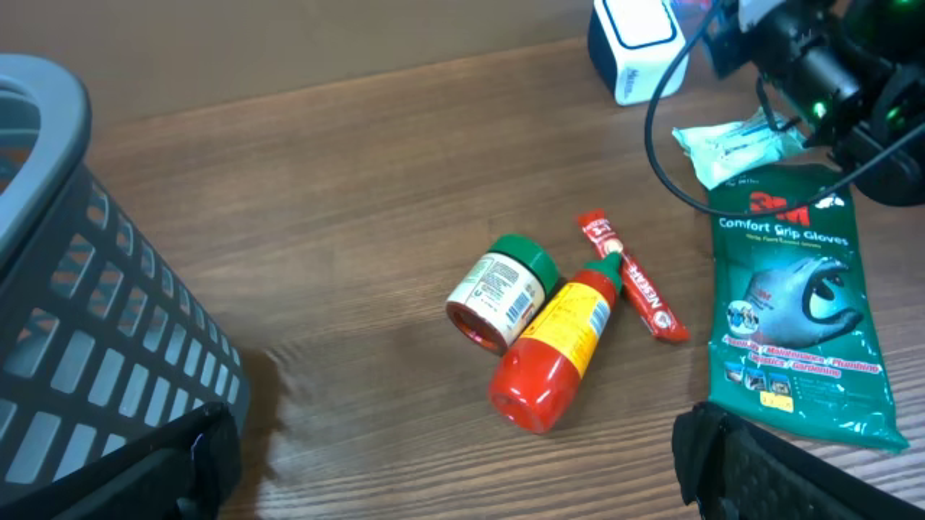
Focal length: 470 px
Seen from the camera, does reaching the green lid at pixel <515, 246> from its left put the hand between the red sachet at pixel <662, 324> and the green lid?
no
In a mirrored, selfie-style preview of this shot, which way from the green lid is the red sachet at pixel <662, 324>: right or left?
left
